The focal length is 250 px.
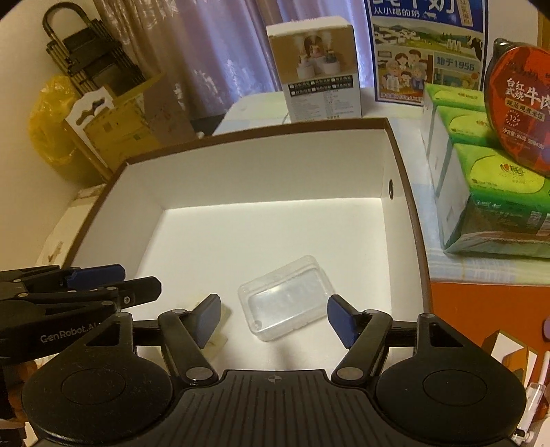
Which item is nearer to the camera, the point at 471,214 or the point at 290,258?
the point at 471,214

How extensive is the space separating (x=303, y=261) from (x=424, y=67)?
0.416m

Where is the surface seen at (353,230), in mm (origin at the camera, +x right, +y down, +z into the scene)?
(93, -8, 294)

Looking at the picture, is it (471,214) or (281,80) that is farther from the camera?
(281,80)

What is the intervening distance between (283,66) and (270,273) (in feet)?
1.034

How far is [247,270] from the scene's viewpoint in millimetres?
300

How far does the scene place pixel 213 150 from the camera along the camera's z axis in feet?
0.945

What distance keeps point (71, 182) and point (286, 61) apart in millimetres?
1493

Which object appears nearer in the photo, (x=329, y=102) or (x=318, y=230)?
(x=318, y=230)

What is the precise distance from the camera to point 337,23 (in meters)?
0.287

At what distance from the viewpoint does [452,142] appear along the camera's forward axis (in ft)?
0.692

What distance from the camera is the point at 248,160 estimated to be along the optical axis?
0.295 m

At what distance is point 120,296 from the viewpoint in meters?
0.141

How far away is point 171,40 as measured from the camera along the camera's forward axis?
1117 millimetres

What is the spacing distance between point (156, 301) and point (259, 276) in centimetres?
14.4

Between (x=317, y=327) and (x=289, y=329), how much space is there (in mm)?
28

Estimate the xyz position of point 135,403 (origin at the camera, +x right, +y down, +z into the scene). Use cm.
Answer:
(-3.0, 3.6, 4.2)

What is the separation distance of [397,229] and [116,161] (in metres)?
1.242

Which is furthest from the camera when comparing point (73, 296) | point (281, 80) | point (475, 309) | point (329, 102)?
point (329, 102)

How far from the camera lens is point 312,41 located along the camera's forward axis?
30.3 centimetres

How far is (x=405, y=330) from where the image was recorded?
81 millimetres

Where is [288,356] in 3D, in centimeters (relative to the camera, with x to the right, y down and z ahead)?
(1.3, 11.5, 23.2)

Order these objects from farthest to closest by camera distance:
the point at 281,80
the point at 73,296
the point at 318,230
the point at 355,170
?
1. the point at 281,80
2. the point at 318,230
3. the point at 355,170
4. the point at 73,296
